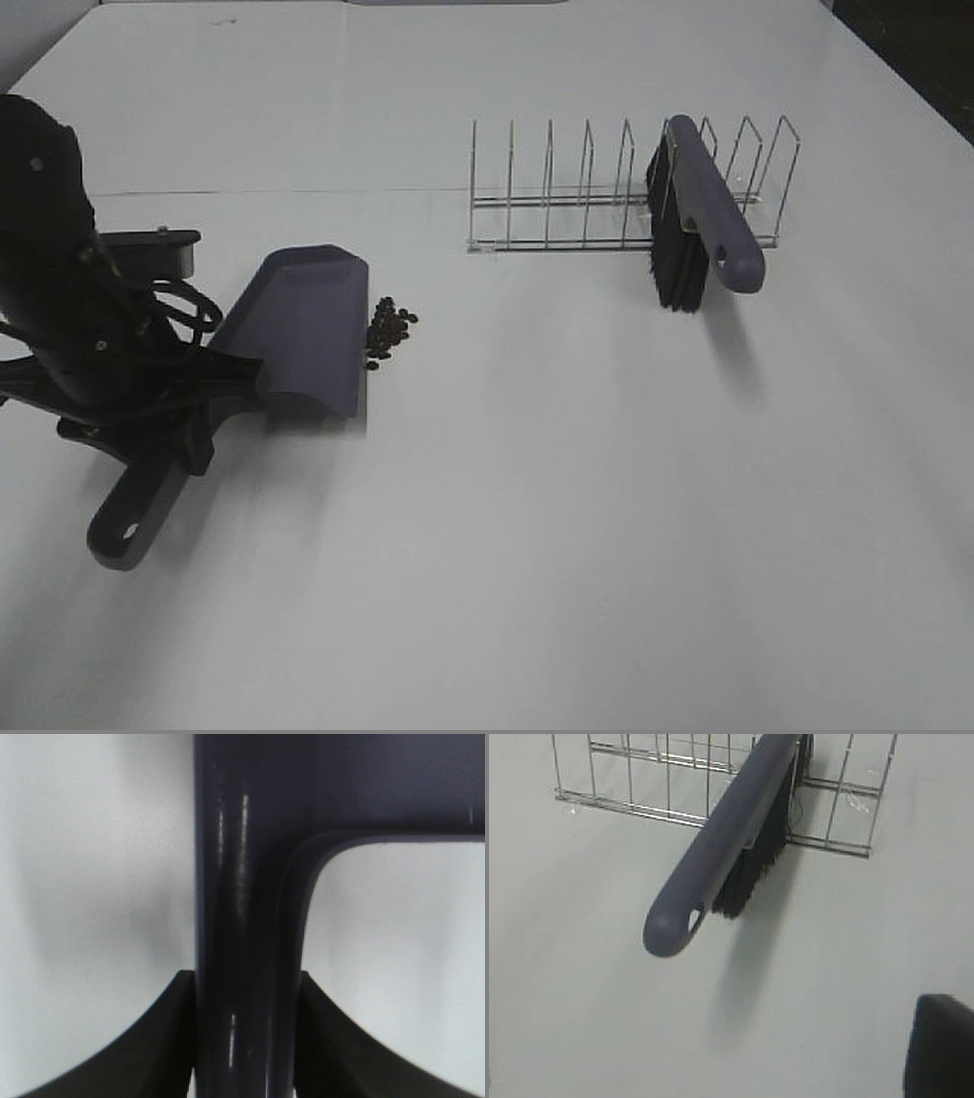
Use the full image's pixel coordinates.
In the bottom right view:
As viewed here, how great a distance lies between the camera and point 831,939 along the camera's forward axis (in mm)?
546

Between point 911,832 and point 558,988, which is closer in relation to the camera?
point 558,988

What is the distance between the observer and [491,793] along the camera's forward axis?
24.85 inches

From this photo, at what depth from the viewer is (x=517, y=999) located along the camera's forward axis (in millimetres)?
500

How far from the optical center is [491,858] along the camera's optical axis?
1.907 feet

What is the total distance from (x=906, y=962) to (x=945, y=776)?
23.2 cm

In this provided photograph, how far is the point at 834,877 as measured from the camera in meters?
0.586

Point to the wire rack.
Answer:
(644, 754)

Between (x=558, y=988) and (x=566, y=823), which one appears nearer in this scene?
(x=558, y=988)

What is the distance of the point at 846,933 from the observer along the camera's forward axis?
550mm

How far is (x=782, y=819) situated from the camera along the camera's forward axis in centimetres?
58.4

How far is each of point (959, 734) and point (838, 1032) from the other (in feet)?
1.257

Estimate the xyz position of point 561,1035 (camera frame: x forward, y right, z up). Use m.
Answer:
(0.484, -0.122, -0.085)

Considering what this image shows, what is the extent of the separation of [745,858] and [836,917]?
93 mm

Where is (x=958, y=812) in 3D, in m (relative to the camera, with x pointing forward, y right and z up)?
(0.640, 0.212, 0.097)

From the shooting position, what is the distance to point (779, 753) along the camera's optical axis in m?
0.533

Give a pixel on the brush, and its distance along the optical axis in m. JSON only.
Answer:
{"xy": [731, 824], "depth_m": 0.448}

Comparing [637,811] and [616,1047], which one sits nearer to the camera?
[616,1047]

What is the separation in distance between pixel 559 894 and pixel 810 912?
21.0 centimetres
